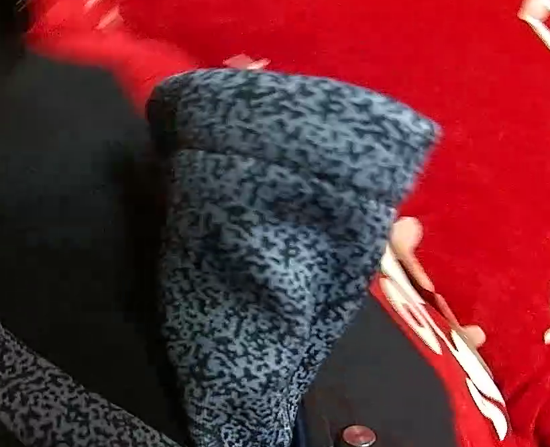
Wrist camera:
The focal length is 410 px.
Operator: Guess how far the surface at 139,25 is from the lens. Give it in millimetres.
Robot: About 440 mm.
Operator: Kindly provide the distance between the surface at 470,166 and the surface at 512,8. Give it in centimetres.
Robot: About 20.0 cm.
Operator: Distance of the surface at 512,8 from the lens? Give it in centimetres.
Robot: About 37.2 cm.
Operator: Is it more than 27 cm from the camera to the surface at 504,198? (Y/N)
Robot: Y.
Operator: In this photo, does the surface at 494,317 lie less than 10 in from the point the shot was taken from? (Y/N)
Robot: N.
